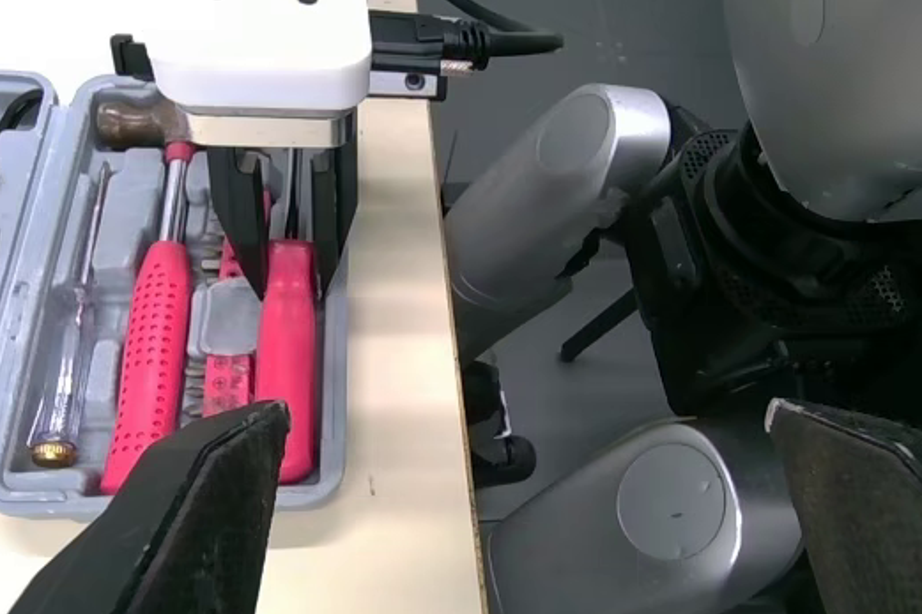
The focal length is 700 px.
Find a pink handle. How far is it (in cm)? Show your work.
Pixel: (160, 310)
Endpoints: (123, 364), (182, 374)
Size in the image = sqrt((182 - 123)^2 + (374 - 364)^2) = 60 px
Physical size ≈ 2.0 cm
Depth = focal length * physical size / size in the image = 700 * 2.0 / 60 = 23.3 cm
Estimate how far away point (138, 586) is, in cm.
5.9
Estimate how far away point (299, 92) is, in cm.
14.2
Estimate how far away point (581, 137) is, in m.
0.409
